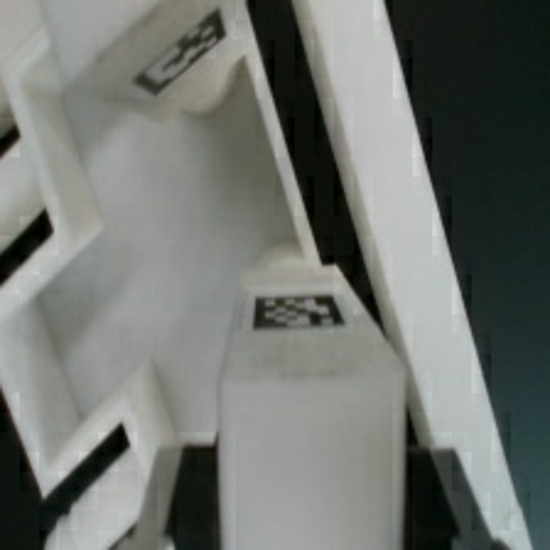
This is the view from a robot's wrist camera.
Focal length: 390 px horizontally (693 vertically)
Are the camera and the spot at pixel (x=298, y=205) more than 200 millimetres apart?
no

How far does the white bar at (x=369, y=148) lie from the point of view of this shot?
approximately 122 millimetres

If I'm looking through this camera, how far away is the spot at pixel (x=84, y=33)?
approximately 60 millimetres

